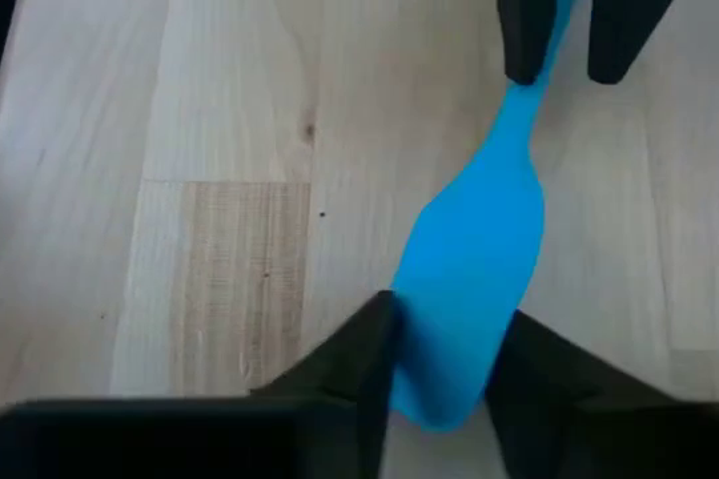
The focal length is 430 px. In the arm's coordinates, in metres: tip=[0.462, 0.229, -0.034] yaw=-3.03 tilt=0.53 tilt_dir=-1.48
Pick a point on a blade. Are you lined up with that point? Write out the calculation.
Blade: at (456, 334)
Going straight down, the gripper lands at: (439, 310)
Offset right in the image ≈ 0.001 m
Offset up in the image ≈ -0.004 m
Image right, in the arm's axes = (cos(yaw), sin(yaw)) = (cos(-3.03), sin(-3.03)) = (-0.994, -0.111)
Image up, in the arm's axes = (-sin(yaw), cos(yaw)) = (0.111, -0.994)
Move = offset right × image right + offset up × image up = 0.001 × (-0.994, -0.111) + (-0.004) × (0.111, -0.994) = (-0.001, 0.004) m
Goal = tip + move = (0.462, 0.229) + (-0.001, 0.004) = (0.461, 0.233) m
Distance to move = √((-0.001)² + 0.004²) = 0.004 m
Lined up (within 0.02 m)? 0.004 < 0.02, so yes
